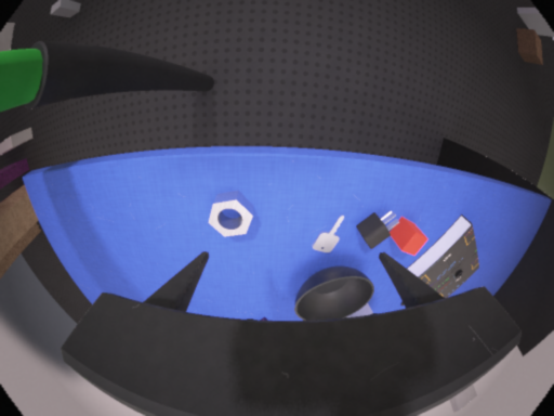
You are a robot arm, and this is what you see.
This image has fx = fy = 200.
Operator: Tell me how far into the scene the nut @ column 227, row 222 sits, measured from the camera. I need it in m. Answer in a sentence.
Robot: It's about 0.204 m away.
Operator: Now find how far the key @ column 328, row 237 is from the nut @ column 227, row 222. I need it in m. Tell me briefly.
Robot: Around 0.115 m, point to point.
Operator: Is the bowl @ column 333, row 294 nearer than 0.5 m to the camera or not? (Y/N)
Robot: Y.
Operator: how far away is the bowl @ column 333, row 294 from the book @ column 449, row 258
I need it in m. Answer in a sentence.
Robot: I get 0.210 m.
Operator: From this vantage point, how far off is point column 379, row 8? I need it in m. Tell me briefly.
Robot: 0.630 m, roughly.
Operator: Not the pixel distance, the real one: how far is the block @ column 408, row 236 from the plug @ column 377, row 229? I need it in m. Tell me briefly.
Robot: Somewhere around 0.051 m.
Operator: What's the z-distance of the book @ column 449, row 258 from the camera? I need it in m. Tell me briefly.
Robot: Looks like 0.247 m.
